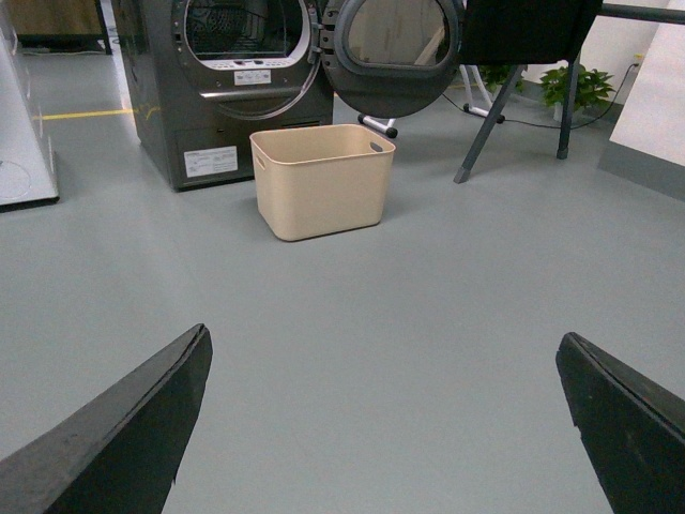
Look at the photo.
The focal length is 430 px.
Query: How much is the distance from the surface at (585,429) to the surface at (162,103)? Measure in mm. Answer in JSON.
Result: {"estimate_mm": 1330}
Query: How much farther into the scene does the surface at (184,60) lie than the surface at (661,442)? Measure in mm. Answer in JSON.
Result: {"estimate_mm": 1105}
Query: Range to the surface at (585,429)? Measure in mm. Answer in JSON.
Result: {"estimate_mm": 89}
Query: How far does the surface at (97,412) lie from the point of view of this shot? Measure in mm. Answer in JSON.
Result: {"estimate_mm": 70}
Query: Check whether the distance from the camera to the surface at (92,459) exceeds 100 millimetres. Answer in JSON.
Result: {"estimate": false}
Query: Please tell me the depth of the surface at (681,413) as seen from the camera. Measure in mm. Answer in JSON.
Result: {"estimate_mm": 72}
